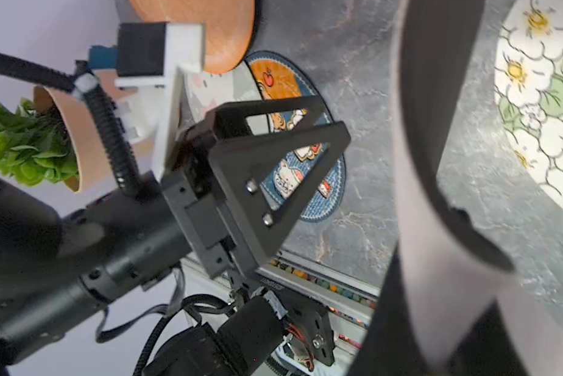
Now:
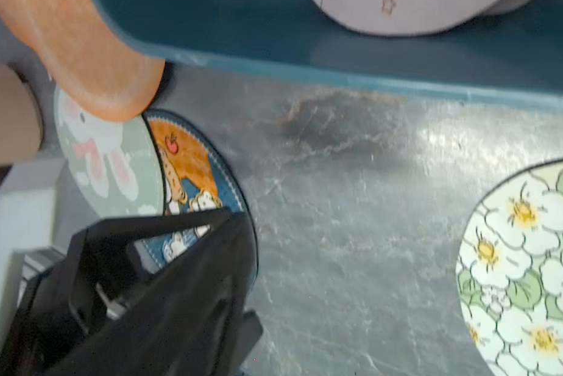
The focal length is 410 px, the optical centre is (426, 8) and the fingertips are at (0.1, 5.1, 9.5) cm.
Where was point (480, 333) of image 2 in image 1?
[527, 157]
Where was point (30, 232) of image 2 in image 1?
[187, 53]
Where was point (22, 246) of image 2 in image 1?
[183, 65]
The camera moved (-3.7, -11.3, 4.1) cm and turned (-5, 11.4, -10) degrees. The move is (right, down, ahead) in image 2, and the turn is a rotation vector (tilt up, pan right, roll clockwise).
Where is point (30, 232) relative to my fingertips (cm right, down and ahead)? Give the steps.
Same point in image 1: (187, 53)
Lens distortion: small
With the camera's turn undone = (187, 53) rotated by (5, -11.4, 10) degrees = (60, -35)
Parallax in y = -35 - 232 = -267 px
Pixels from centre = -35 - 8 = -43 px
Depth = (focal length * move down - pixels from centre * move ahead) / parallax = (410 * (-11.3) - (-43) * 4.1) / (-267) = (-4633 - (-176.3)) / (-267) = -4456.7 / (-267) = 16.7 cm
Right of the camera ~ -16.2 cm
Down from the camera ~ 8.5 cm
From the fingertips = (right, down, depth) - fingertips = (-16.2, 8.5, 16.7) - (0.1, 5.1, 9.5) = (-16.3, 3.4, 7.2) cm
Is that point where the fingertips would close? no
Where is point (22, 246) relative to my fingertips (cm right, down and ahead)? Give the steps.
Same point in image 1: (183, 65)
Lens distortion: small
With the camera's turn undone = (183, 65) rotated by (5, -11.4, 10) degrees = (54, -22)
Parallax in y = -22 - 246 = -268 px
Pixels from centre = -22 - 8 = -30 px
Depth = (focal length * move down - pixels from centre * move ahead) / parallax = (410 * (-11.3) - (-30) * 4.1) / (-268) = (-4633 - (-123)) / (-268) = -4510 / (-268) = 16.8 cm
Right of the camera ~ -16.6 cm
Down from the camera ~ 9.1 cm
From the fingertips = (right, down, depth) - fingertips = (-16.6, 9.1, 16.8) - (0.1, 5.1, 9.5) = (-16.7, 4.0, 7.3) cm
Is that point where the fingertips would close? no
